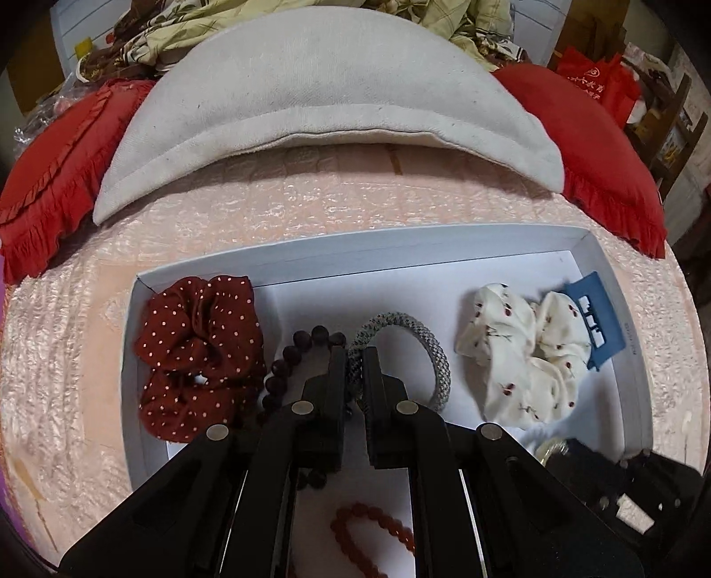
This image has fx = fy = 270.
the depth at the spot at pixel (543,257)? Answer: About 7.1 inches.
the depth at the spot at pixel (246,446)? Answer: About 2.6 inches.
the depth at the spot at pixel (569,356)? Answer: About 4.4 inches.
the depth at the spot at pixel (454,199)? Answer: About 7.8 inches.
the depth at the spot at pixel (319,511)? Answer: About 4.1 inches.
